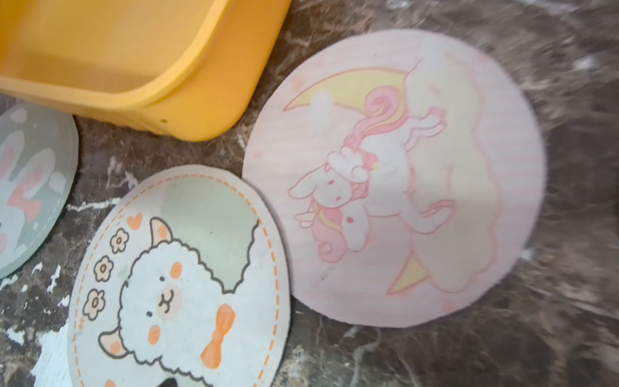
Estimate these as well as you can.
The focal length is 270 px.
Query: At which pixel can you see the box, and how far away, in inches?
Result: <190, 120>, 6.9 in
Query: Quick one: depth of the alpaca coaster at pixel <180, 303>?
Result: Somewhere near 7.2 in.
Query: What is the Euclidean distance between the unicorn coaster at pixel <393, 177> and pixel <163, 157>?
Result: They're about 7.1 in apart.
